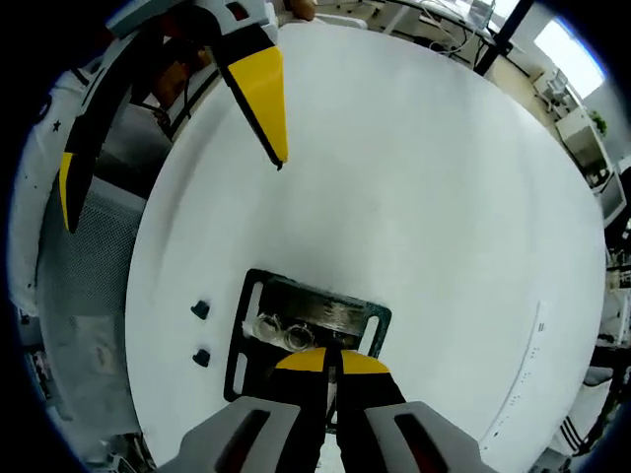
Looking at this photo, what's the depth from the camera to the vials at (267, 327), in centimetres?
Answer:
14.3 cm
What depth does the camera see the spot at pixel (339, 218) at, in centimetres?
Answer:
20.0 cm
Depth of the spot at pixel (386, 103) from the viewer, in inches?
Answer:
8.6 in
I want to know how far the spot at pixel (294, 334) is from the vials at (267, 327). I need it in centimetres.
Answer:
2.1 cm
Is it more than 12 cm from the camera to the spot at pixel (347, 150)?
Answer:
Yes
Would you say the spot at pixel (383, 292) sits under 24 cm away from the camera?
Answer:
Yes
